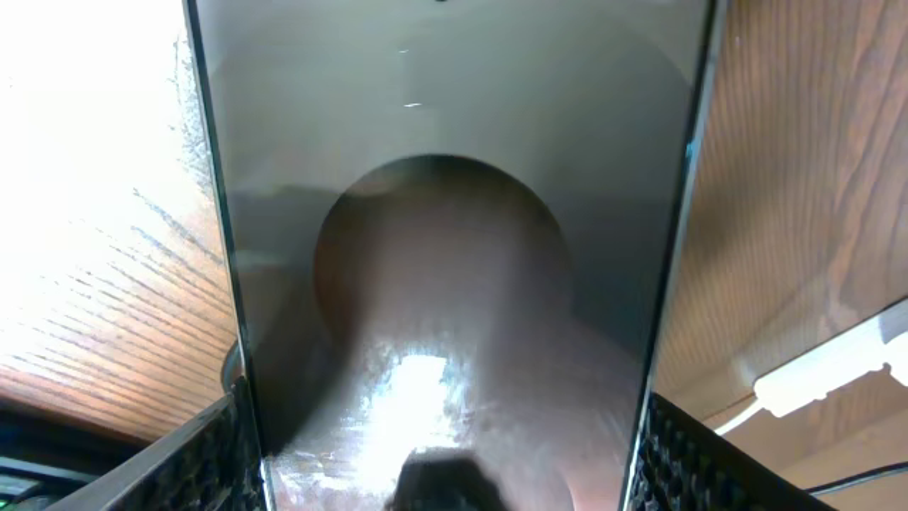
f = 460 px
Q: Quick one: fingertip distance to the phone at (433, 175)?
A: About 2.0 inches
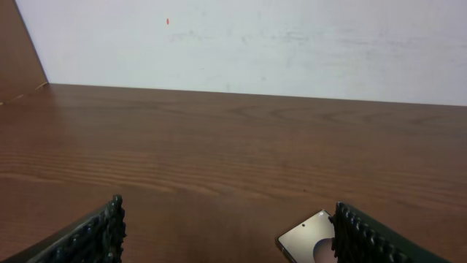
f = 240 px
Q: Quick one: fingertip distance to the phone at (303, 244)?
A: About 7.8 inches
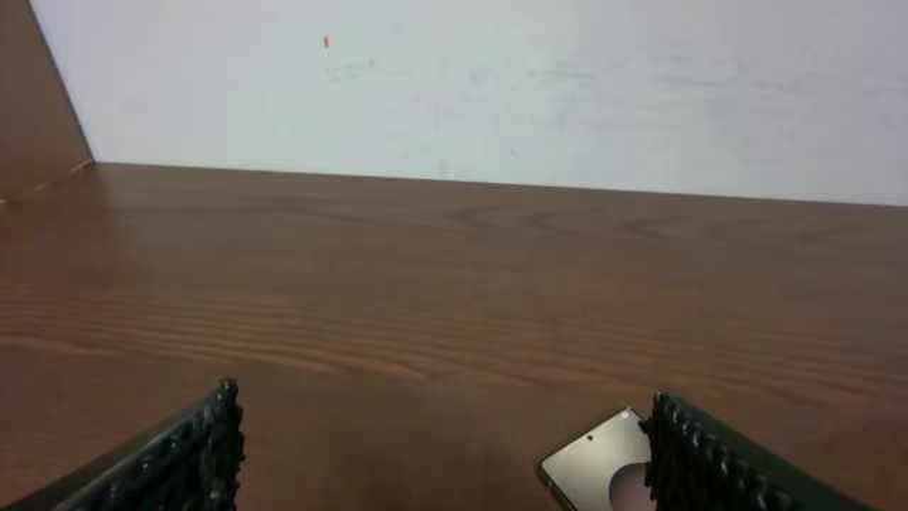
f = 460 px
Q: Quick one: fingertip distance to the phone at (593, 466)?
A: About 7.9 inches
